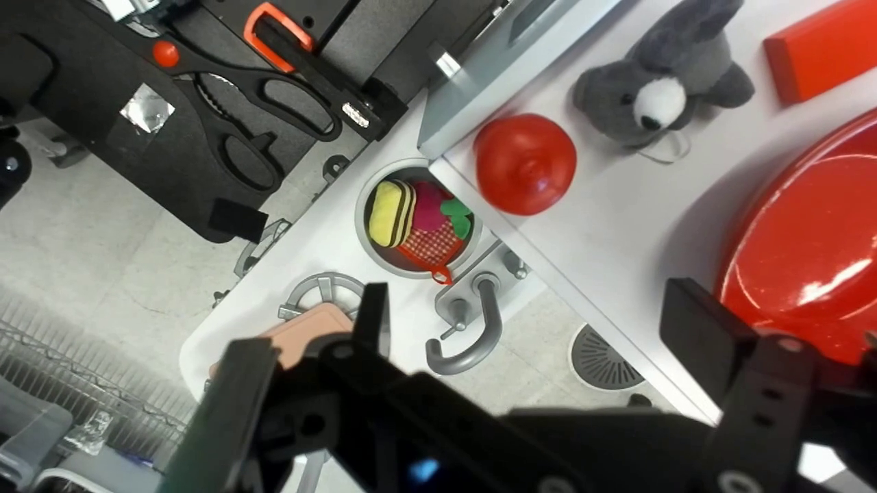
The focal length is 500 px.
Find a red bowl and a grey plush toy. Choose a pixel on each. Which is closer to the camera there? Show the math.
Red bowl: at (796, 286), depth ≈ 25.1 cm
Grey plush toy: at (638, 94), depth ≈ 18.6 cm
Comparison: 18.6 < 25.1
Closer to the camera: grey plush toy
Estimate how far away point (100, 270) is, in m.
1.19
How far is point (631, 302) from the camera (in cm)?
25.5
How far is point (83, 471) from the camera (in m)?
1.10
